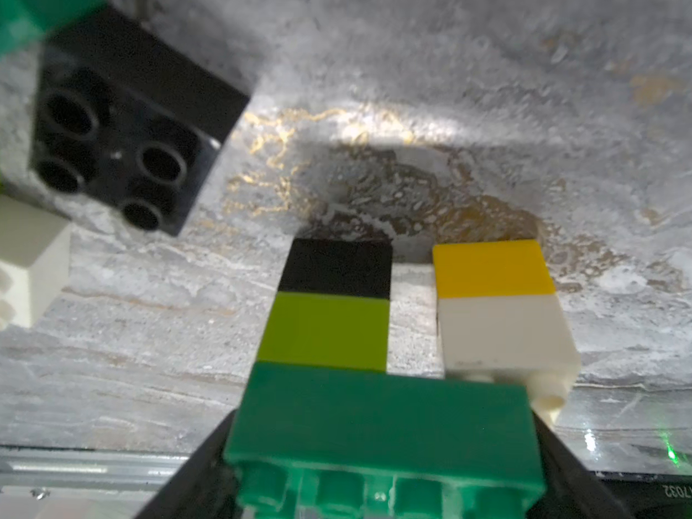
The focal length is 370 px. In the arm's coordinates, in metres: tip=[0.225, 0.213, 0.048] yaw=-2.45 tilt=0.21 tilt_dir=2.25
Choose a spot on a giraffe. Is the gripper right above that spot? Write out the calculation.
Giraffe: pixel (373, 411)
Spot straight below the gripper: (386, 429)
Offset right in the image ≈ -0.003 m
Offset up in the image ≈ 0.020 m
Image right, in the arm's axes = (cos(yaw), sin(yaw)) = (cos(-2.45), sin(-2.45)) = (-0.770, -0.638)
Image up, in the arm's axes = (-sin(yaw), cos(yaw)) = (0.638, -0.770)
Move = offset right × image right + offset up × image up = -0.003 × (-0.770, -0.638) + 0.020 × (0.638, -0.770) = (0.015, -0.013) m
Goal = tip + move = (0.225, 0.213) + (0.015, -0.013) = (0.240, 0.200) m
Length of the move = √(0.015² + (-0.013)²) = 0.01985 m
Lined up (within 0.02 m)? 0.01985 < 0.02, so yes
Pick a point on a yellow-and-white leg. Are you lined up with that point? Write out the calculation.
Yellow-and-white leg: pixel (500, 306)
Spot straight below the gripper: (386, 429)
Offset right in the image ≈ 0.029 m
Offset up in the image ≈ 0.021 m
Image right, in the arm's axes = (cos(yaw), sin(yaw)) = (cos(-2.45), sin(-2.45)) = (-0.770, -0.638)
Image up, in the arm's axes = (-sin(yaw), cos(yaw)) = (0.638, -0.770)
Move = offset right × image right + offset up × image up = 0.029 × (-0.770, -0.638) + 0.021 × (0.638, -0.770) = (-0.009, -0.035) m
Goal = tip + move = (0.225, 0.213) + (-0.009, -0.035) = (0.216, 0.178) m
Length of the move = √((-0.009)² + (-0.035)²) = 0.036 m
Lined up (within 0.02 m)? 0.036 ≥ 0.02, so no
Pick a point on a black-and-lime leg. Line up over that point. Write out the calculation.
Black-and-lime leg: pixel (329, 306)
Spot straight below the gripper: (386, 429)
Offset right in the image ≈ -0.015 m
Offset up in the image ≈ 0.021 m
Image right, in the arm's axes = (cos(yaw), sin(yaw)) = (cos(-2.45), sin(-2.45)) = (-0.770, -0.638)
Image up, in the arm's axes = (-sin(yaw), cos(yaw)) = (0.638, -0.770)
Move = offset right × image right + offset up × image up = -0.015 × (-0.770, -0.638) + 0.021 × (0.638, -0.770) = (0.025, -0.007) m
Goal = tip + move = (0.225, 0.213) + (0.025, -0.007) = (0.250, 0.206) m
Length of the move = √(0.025² + (-0.007)²) = 0.026 m
Lined up before the move (within 0.02 m)? 0.026 ≥ 0.02, so no
